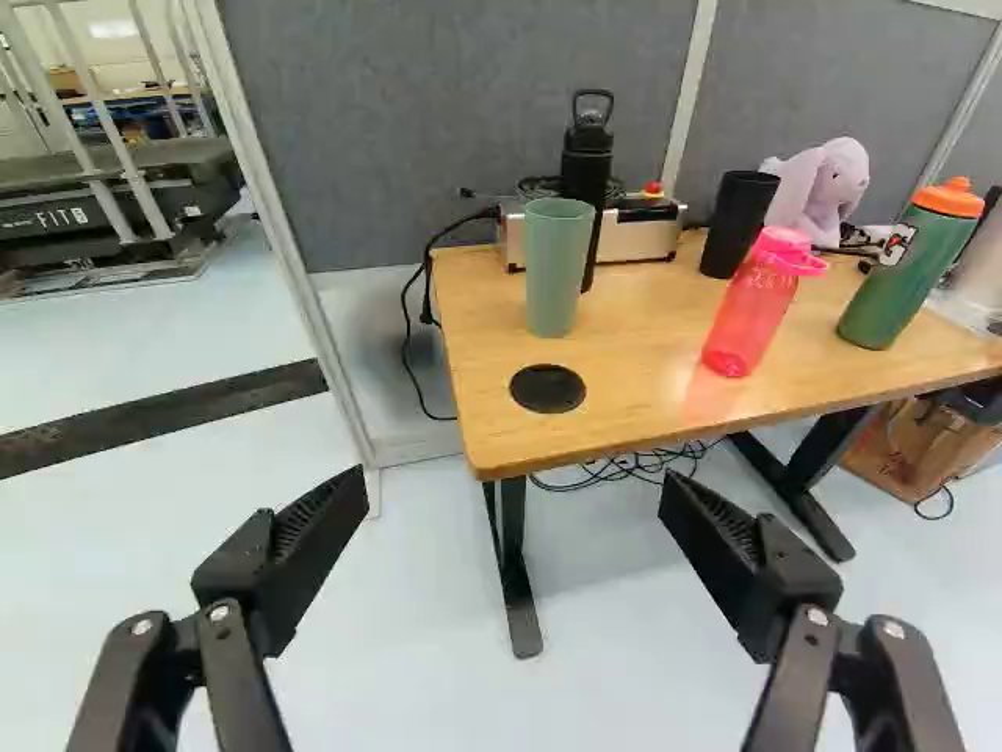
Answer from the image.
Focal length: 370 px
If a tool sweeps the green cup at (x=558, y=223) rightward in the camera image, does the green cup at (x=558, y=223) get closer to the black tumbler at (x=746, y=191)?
yes
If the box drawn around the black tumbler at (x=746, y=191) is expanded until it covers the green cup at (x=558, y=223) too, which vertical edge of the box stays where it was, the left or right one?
right
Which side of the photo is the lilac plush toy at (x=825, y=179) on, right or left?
right
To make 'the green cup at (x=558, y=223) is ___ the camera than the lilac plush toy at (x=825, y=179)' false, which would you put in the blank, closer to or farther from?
farther from
